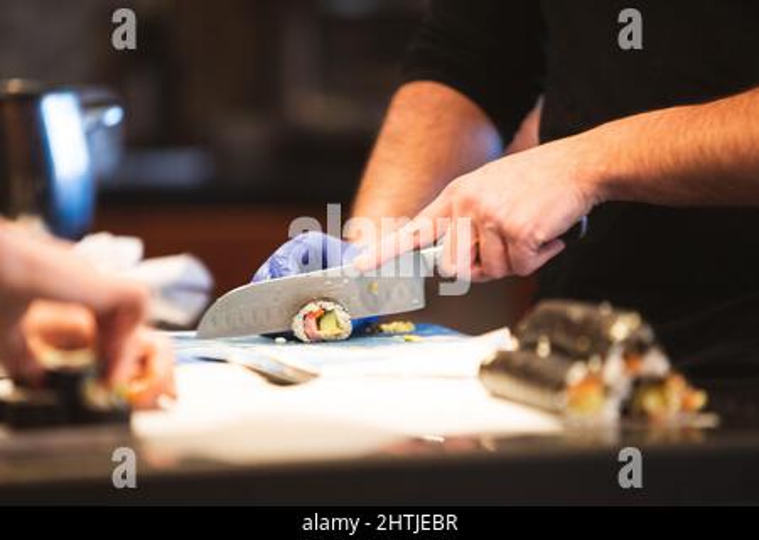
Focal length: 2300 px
The knife located at (328, 286) — real length, in m? A rough figure will do. 0.3 m
What is the depth value of the knife located at (328, 286), in m? A rough figure will do. 1.8 m
